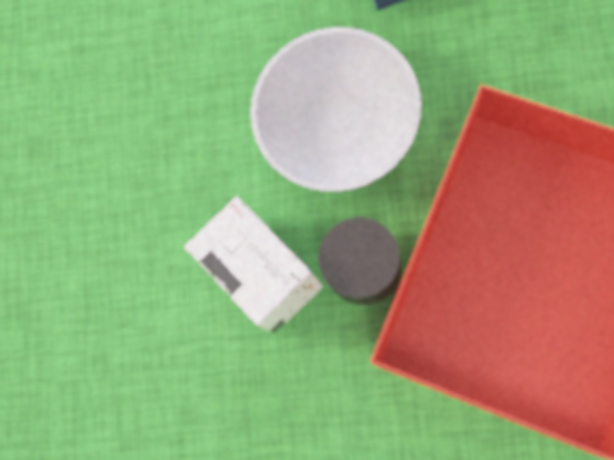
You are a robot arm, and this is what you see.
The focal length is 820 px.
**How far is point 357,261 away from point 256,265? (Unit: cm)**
6 cm

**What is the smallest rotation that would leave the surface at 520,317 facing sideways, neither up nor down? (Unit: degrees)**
90 degrees

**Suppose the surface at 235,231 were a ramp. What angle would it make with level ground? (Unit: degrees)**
0 degrees

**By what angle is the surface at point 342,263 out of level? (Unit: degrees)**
0 degrees

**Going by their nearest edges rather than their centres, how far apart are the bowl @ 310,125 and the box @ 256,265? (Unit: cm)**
3 cm

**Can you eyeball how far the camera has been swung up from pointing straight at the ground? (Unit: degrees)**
15 degrees

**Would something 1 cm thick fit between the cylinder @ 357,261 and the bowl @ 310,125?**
yes

